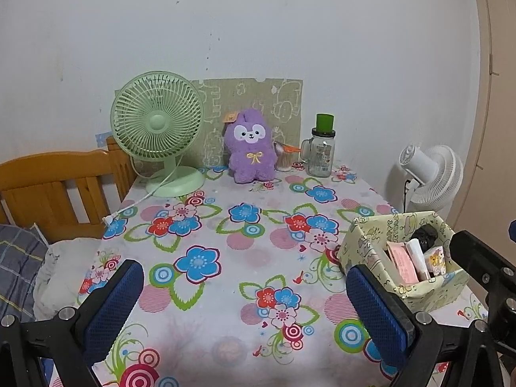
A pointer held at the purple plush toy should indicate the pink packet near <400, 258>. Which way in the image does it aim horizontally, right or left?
right
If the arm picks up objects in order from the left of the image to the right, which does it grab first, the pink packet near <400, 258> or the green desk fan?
the green desk fan
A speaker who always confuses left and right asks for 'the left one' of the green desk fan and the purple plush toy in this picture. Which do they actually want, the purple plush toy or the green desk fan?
the purple plush toy
